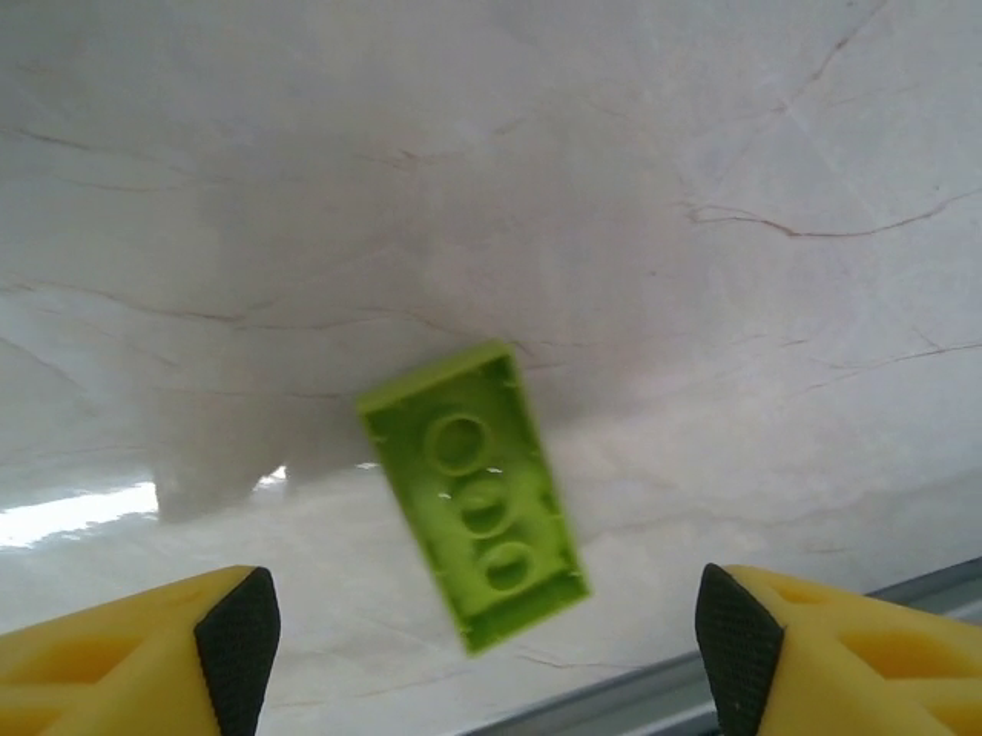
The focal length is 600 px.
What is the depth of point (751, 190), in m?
0.136
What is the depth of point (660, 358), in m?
0.141
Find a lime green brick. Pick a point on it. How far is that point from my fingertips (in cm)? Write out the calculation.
Where the fingertips would meet: pixel (487, 597), depth ≈ 9.3 cm
Lime green brick: pixel (451, 428), depth ≈ 11.8 cm
Ahead = object depth - fingertip depth = 11.8 - 9.3 = 2.5 cm
Right of the fingertips ≈ -0.7 cm
Down from the fingertips ≈ -2.4 cm
Distance = √(ahead² + right² + down²) = √(2.5² + (-0.7)² + (-2.4)²) = 3.5 cm
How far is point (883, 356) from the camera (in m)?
0.162
